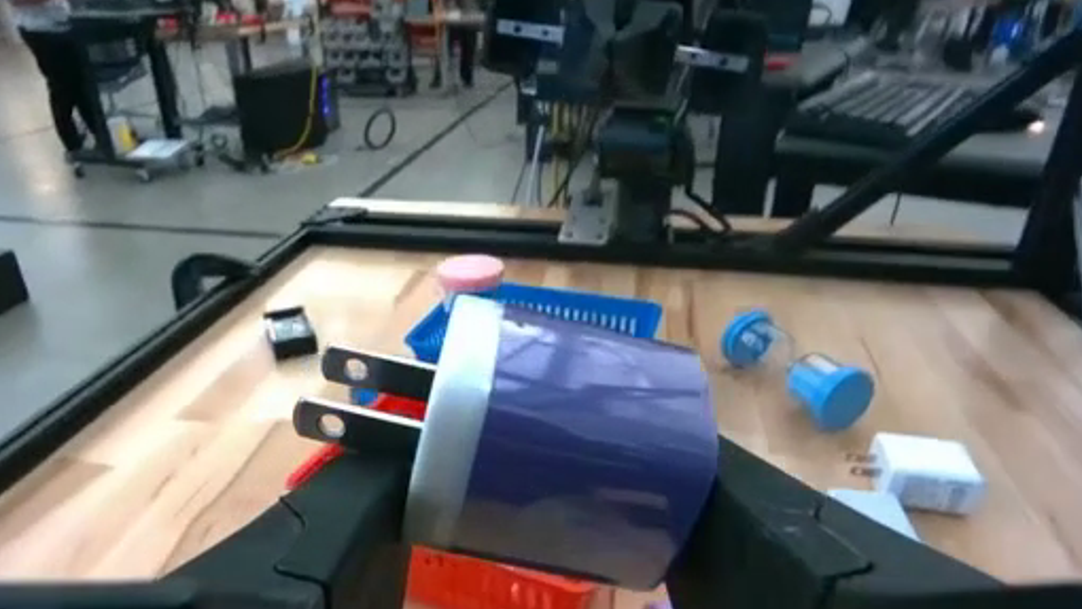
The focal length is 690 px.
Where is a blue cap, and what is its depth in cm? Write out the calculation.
Pixel: (832, 389)
Endpoints: (826, 430), (831, 370)
Size in pixels = √((831 − 826)² + (430 − 370)²) = 60 px
Real size ≈ 3.9 cm
Distance from the camera = focal length × real size / size in pixels = 690 × 3.9 / 60 = 44.9 cm
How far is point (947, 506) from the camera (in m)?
0.37
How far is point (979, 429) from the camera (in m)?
0.44
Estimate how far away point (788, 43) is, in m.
1.12
